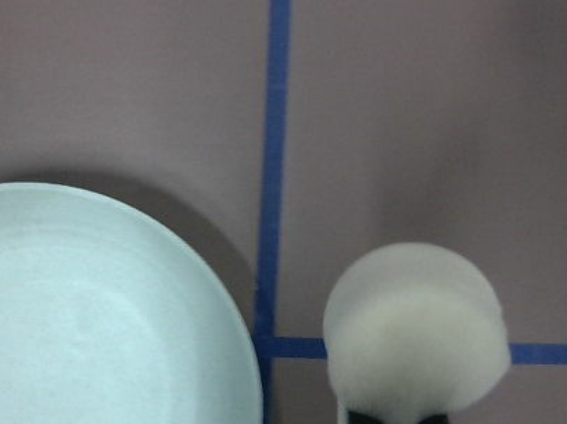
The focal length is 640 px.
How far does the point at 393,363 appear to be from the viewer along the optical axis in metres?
0.146

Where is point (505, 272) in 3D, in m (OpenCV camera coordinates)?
(0.104, 0.029, 0.296)

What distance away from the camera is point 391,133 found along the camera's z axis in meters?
0.292

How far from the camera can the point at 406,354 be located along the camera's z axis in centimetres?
14.5

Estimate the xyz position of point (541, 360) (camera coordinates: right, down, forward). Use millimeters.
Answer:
(123, 71, 299)

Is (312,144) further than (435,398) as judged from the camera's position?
Yes

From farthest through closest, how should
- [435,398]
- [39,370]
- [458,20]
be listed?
[39,370] > [458,20] > [435,398]

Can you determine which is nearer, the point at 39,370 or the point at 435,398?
the point at 435,398

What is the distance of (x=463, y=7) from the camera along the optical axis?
28.3cm

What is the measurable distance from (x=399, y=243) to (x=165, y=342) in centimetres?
11.7

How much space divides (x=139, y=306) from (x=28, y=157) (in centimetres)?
8.5

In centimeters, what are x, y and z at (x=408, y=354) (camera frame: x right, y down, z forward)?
(2.8, 3.2, 14.5)

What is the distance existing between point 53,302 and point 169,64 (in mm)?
121

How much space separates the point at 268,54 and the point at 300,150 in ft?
0.151

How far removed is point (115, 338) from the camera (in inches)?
12.05

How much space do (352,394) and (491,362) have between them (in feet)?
0.107

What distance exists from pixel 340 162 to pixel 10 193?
143 mm

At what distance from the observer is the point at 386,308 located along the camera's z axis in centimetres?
14.5

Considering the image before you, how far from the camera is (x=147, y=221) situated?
276 millimetres

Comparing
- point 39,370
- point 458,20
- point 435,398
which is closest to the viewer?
point 435,398

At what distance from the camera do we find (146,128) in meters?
0.298

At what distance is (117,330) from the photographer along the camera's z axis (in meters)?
0.306
